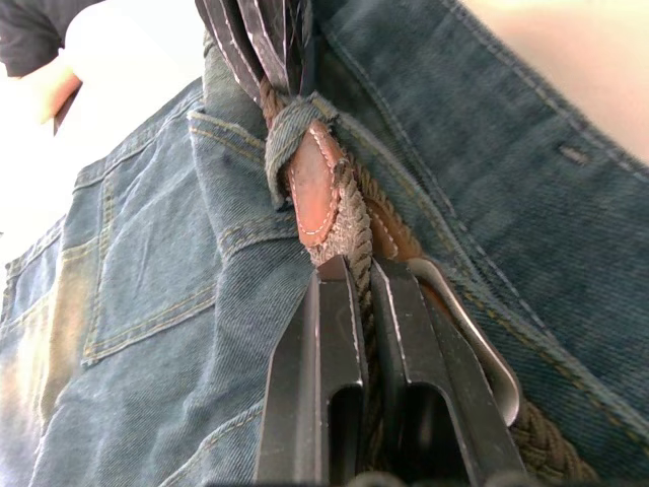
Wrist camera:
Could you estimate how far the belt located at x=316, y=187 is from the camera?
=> 11.3 centimeters
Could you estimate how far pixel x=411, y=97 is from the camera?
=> 13.9 centimeters
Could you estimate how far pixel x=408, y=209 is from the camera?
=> 12.0 centimeters
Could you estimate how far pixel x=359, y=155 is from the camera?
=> 12.3 centimeters
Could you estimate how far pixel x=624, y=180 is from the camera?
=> 9.4 centimeters
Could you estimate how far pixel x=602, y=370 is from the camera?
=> 8.4 centimeters
